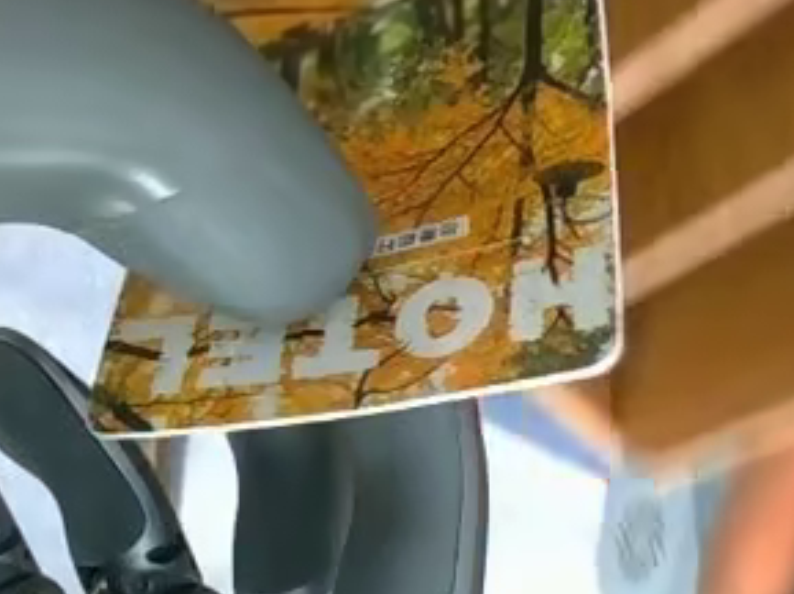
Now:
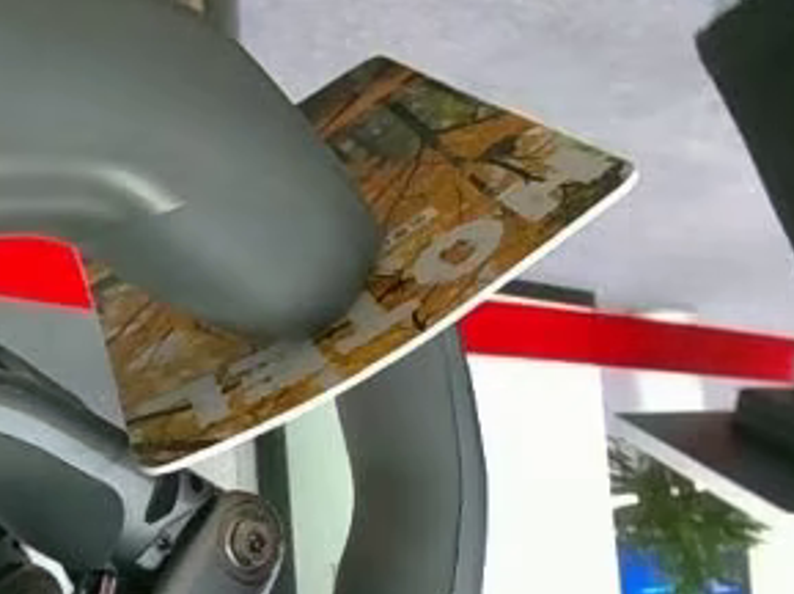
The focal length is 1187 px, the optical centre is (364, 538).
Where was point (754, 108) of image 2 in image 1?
out of view
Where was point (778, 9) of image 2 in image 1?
out of view
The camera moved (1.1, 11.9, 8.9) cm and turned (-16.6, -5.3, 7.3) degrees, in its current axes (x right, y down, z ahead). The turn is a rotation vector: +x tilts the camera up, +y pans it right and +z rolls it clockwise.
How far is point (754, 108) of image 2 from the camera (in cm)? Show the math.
In image 1: out of view, so can't triangulate
Depth ≈ 57.7 cm
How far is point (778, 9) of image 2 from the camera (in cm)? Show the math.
In image 1: out of view, so can't triangulate
Depth ≈ 55.9 cm
